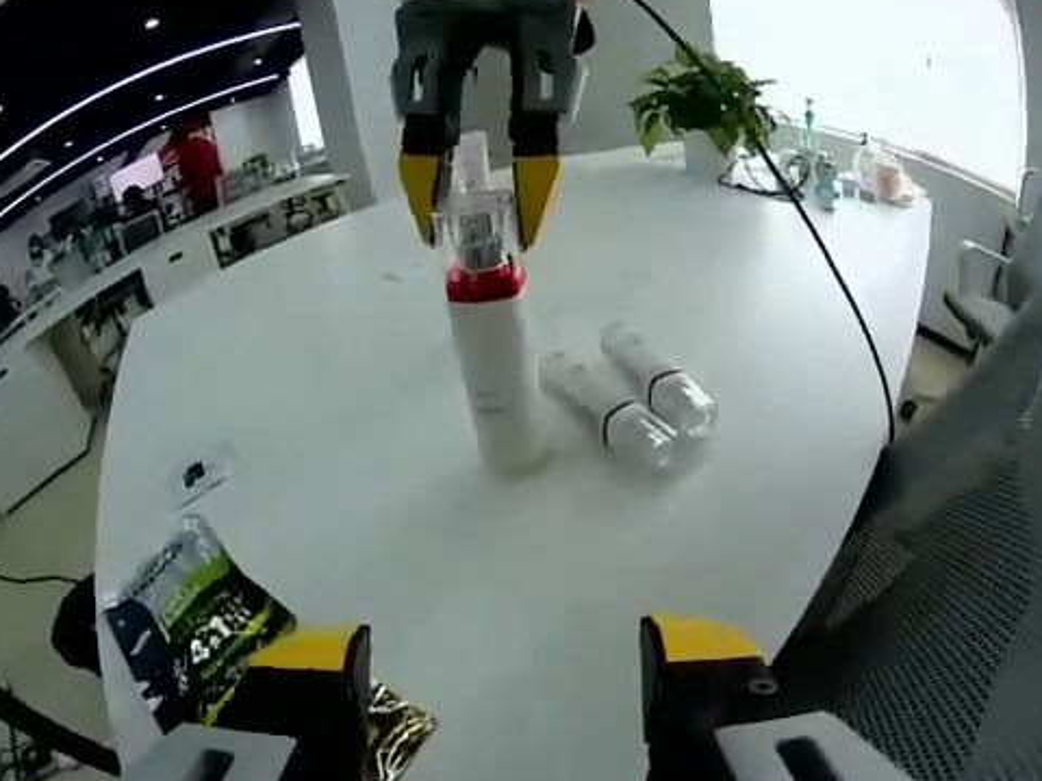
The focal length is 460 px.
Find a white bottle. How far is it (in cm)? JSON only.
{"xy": [485, 280], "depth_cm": 21.6}
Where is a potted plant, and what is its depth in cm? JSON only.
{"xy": [710, 111], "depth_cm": 82.0}
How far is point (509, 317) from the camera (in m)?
0.228
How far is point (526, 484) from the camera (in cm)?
27.8
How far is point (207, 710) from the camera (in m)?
0.172
